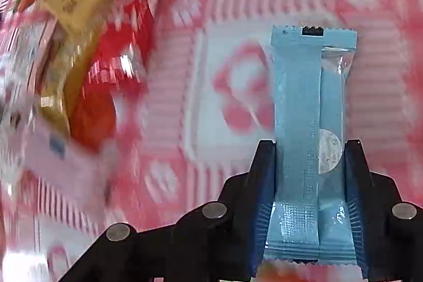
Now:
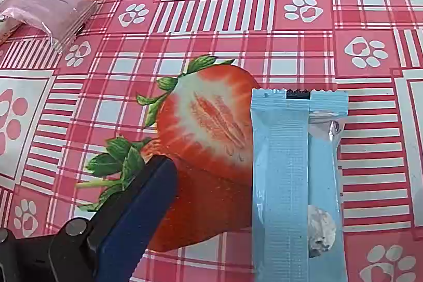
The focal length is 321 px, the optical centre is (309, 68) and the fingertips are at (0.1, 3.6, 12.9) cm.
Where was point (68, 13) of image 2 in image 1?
[86, 185]
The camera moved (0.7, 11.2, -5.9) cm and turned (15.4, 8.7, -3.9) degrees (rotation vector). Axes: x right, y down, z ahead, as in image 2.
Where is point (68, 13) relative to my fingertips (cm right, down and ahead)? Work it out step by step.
In image 1: (86, 185)
Lens distortion: too large to triangulate
Depth by eye ≈ 14.6 cm
Right of the camera ≈ -14.0 cm
Down from the camera ≈ -3.2 cm
Offset = (right, down, depth) - fingertips = (-14.0, -3.2, 14.6) - (0.1, 3.6, 12.9) = (-14.1, -6.8, 1.7) cm
Would closing now pinch that exact spot? no
